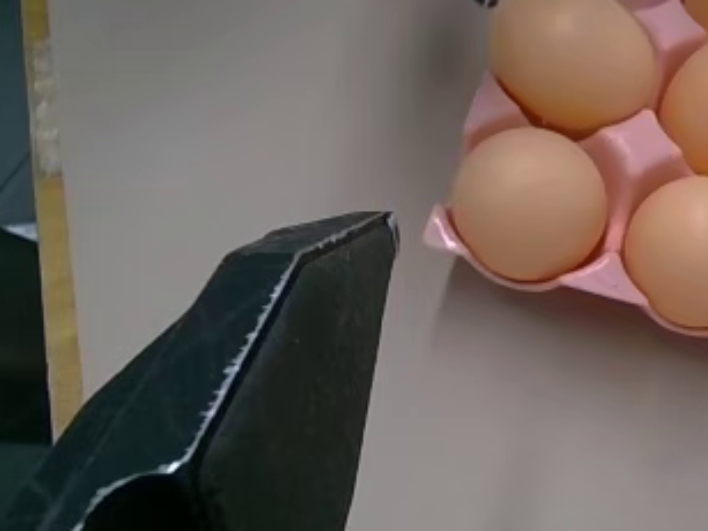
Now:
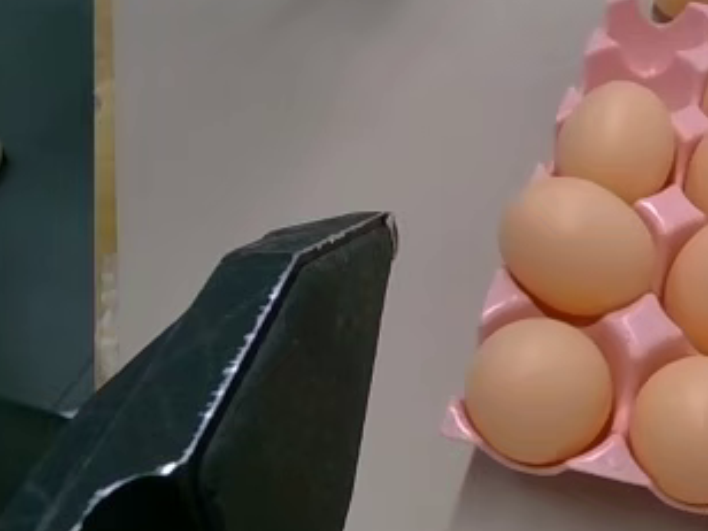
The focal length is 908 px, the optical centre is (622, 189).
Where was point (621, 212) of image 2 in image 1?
[620, 22]
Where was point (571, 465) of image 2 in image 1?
[562, 281]
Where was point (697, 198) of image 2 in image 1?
[698, 14]
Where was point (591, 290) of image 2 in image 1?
[586, 103]
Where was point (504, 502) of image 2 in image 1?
[488, 318]
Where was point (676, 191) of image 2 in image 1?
[677, 5]
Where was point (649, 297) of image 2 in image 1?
[646, 113]
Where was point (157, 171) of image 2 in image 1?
out of view
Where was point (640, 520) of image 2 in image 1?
[627, 341]
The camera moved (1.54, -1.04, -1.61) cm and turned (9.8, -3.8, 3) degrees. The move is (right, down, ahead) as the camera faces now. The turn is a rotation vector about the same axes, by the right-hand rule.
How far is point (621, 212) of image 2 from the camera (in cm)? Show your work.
Match in image 1: (620, 22)
Lens distortion: small
Without the rotation = (620, 22) rotated by (-9.8, 3.8, -3) degrees = (675, 178)
Shift in x = 675 - 621 = 54 px
Pixels from centre = 675 - 622 = 53 px
Depth = (focal length * move right - pixels from centre * move ahead) / shift = (908 * 1.54 - 53 * (-1.61)) / 54 = (1398.32 - (-85.33)) / 54 = 1483.65 / 54 = 27.5 cm
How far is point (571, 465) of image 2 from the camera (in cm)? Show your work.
Match in image 1: (562, 281)
Lens distortion: small
Without the rotation = (562, 281) rotated by (-9.8, 3.8, -3) degrees = (631, 443)
Shift in x = 631 - 571 = 60 px
Pixels from centre = 631 - 622 = 9 px
Depth = (focal length * move right - pixels from centre * move ahead) / shift = (908 * 1.54 - 9 * (-1.61)) / 60 = (1398.32 - (-14.49)) / 60 = 1412.81 / 60 = 23.5 cm
